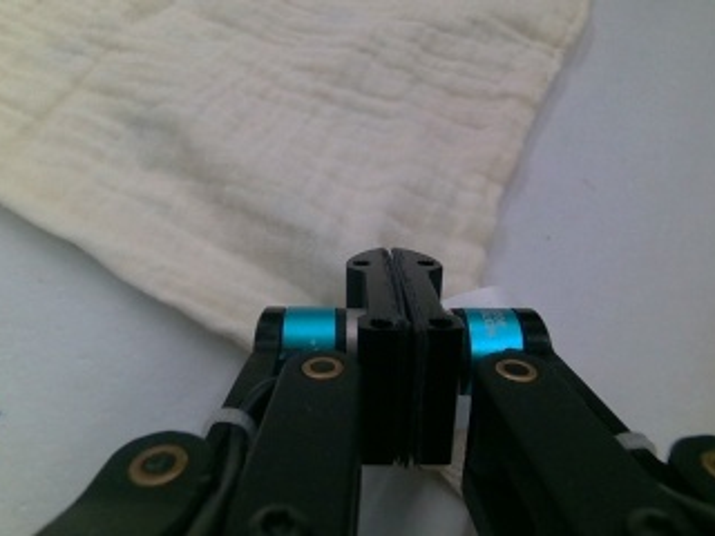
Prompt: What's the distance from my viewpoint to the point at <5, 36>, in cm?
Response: 16.3cm.

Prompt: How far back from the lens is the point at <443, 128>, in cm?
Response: 15.6cm.

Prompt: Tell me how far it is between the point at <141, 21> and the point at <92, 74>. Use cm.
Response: 2.8cm.

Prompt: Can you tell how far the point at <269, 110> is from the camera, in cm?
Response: 15.4cm.

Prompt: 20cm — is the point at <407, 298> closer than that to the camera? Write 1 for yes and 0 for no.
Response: 1

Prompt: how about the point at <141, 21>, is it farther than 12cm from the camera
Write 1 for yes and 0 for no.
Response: 1

